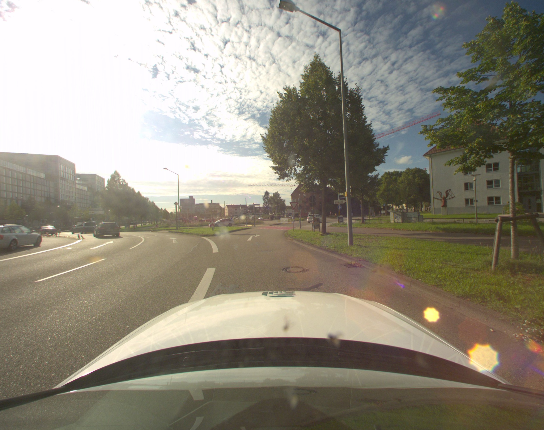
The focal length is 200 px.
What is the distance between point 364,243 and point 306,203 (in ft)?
219

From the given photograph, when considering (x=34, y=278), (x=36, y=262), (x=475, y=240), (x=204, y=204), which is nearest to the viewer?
(x=34, y=278)

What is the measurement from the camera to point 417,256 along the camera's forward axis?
603 centimetres

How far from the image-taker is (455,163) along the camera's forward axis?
549 cm

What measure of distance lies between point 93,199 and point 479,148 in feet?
227

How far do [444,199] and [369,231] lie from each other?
29919 millimetres

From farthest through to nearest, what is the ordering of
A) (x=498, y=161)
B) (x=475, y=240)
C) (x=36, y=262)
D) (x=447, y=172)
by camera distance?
(x=447, y=172), (x=498, y=161), (x=475, y=240), (x=36, y=262)

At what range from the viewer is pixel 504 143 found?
177 inches

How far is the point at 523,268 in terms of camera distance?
13.7ft

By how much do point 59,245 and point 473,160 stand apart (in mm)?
21958

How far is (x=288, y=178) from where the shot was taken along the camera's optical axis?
16.5m

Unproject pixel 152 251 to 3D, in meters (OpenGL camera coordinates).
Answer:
(-6.00, -1.81, -9.91)

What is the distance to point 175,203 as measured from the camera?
89.3 ft

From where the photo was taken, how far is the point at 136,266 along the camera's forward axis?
672 centimetres

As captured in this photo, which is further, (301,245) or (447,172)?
(447,172)

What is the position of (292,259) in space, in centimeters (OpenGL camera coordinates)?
(56, -157, -713)

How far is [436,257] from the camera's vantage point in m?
5.88

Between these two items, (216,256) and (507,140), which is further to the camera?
(216,256)

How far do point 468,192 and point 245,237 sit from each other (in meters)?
41.1

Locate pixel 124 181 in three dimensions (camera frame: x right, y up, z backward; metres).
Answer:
(-39.96, 8.35, -53.96)

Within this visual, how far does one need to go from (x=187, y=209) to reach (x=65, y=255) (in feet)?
72.7

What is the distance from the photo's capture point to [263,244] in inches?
449

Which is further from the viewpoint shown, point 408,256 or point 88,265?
point 88,265
